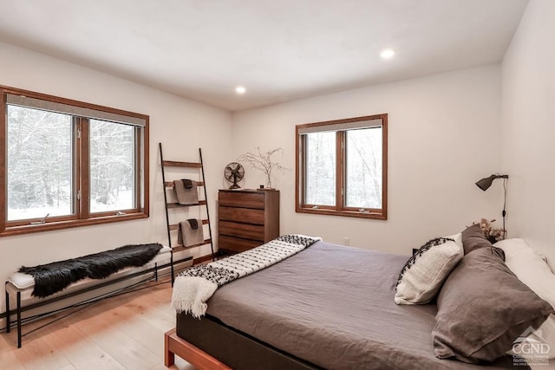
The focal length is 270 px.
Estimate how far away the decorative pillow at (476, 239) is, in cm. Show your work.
Edge pixels: (463, 253), (491, 244)
Actual size ≈ 20.2 cm
Apparent size = √((491 − 463)² + (253 − 244)²) = 29 px
Depth = focal length × actual size ÷ apparent size = 270 × 20.2 ÷ 29 = 188.1 cm
